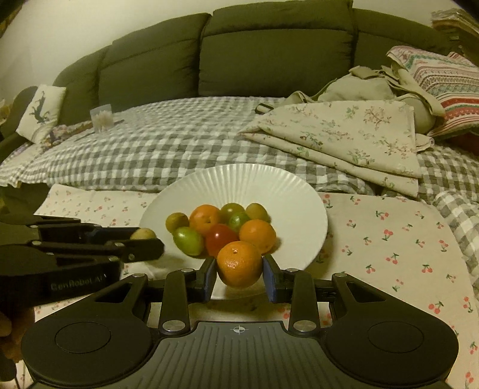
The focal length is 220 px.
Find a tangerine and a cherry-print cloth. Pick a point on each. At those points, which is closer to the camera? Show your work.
Tangerine: pixel (239, 263), depth ~ 12.9 cm
Cherry-print cloth: pixel (389, 233), depth ~ 22.3 cm
Depths: 12.9 < 22.3
Closer to the camera: tangerine
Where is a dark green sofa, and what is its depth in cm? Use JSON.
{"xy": [269, 48], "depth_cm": 62.2}
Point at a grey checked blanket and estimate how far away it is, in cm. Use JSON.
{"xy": [168, 150], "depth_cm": 36.9}
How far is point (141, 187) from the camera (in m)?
0.360
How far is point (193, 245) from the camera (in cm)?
22.2
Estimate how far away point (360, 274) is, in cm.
19.9
